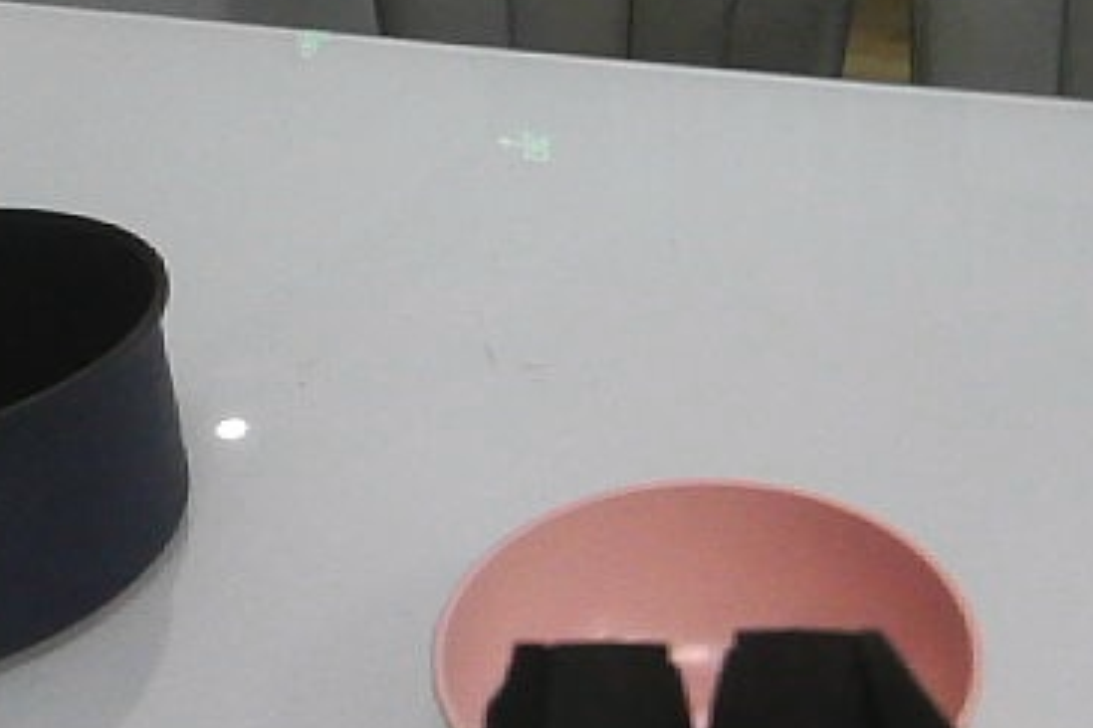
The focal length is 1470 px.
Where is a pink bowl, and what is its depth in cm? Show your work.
Position in the image: (679, 562)
Edges: (441, 620), (960, 595)
Span in pixels = sqrt((960 - 441)^2 + (620 - 595)^2) = 520 px
Physical span: about 13.7 cm
Depth = focal length * physical span / span in pixels = 1470 * 13.7 / 520 = 38.7 cm
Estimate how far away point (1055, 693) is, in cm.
43.0
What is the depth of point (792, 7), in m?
1.30
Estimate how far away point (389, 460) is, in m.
0.54
